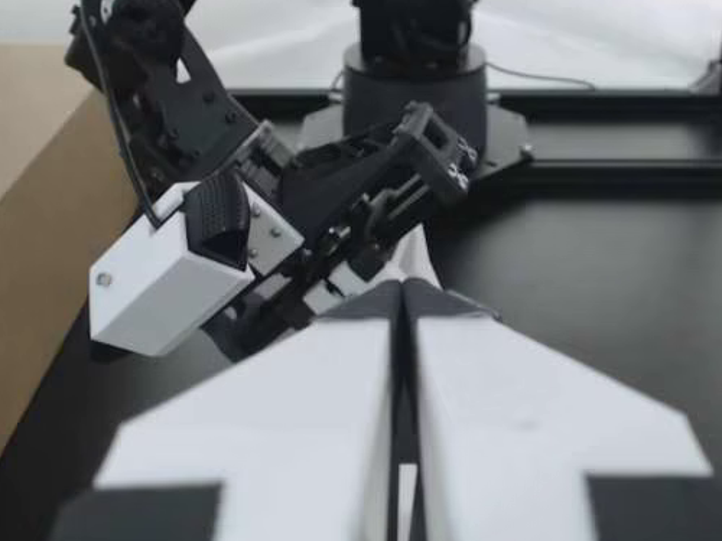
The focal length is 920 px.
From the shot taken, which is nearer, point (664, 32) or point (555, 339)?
point (555, 339)

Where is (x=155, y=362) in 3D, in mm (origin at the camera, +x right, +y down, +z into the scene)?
(-127, 57, 581)

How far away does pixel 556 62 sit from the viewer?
38.80 inches

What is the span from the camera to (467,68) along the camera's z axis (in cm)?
72.3

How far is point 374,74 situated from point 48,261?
0.955ft

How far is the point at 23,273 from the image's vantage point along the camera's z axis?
1.765 ft

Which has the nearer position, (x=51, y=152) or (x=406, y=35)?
(x=51, y=152)

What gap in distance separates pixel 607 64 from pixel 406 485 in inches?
25.55

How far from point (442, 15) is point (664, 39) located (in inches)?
14.84

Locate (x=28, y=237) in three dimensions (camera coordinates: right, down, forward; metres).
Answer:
(-0.191, -0.019, 0.541)

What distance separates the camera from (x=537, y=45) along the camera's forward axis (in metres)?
1.024

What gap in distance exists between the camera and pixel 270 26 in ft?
3.404

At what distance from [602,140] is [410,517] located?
491 millimetres

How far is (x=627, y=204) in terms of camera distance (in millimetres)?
729

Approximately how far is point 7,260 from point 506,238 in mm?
351

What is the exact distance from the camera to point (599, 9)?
958mm

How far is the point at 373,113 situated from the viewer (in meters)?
0.734

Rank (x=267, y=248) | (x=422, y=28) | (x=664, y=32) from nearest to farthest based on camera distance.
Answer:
(x=267, y=248), (x=422, y=28), (x=664, y=32)

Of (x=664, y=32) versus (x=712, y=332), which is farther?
(x=664, y=32)

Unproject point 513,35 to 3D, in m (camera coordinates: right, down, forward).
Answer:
(0.172, -0.267, 1.031)

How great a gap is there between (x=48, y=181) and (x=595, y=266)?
0.371 metres

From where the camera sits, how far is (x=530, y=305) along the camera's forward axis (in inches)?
24.33

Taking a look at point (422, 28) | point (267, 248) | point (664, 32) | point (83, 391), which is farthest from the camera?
point (664, 32)
